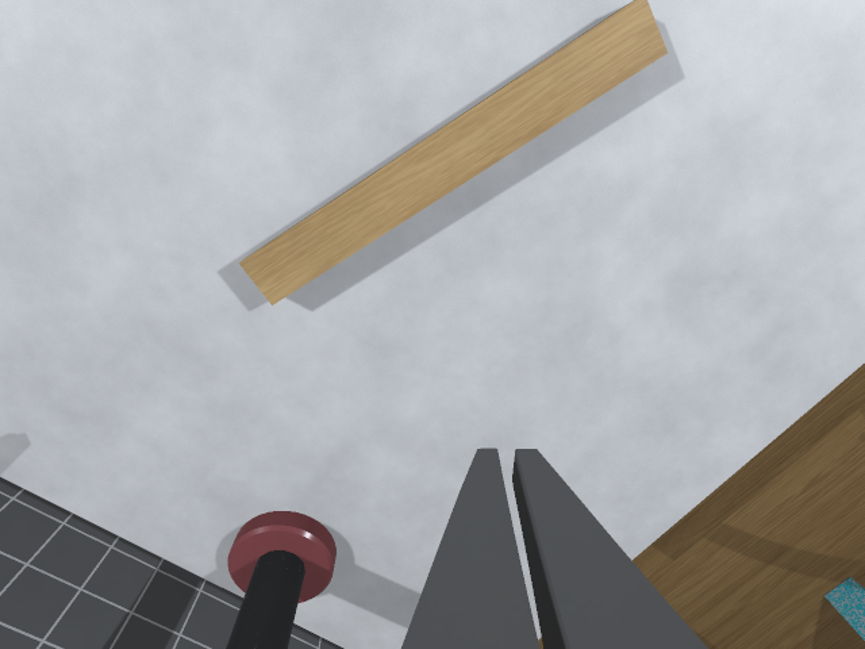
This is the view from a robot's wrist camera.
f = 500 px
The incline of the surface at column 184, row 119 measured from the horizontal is 0°.
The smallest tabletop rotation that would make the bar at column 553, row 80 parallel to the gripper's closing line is 32°.
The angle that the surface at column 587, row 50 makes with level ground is 0°.
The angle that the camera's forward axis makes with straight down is 21°.
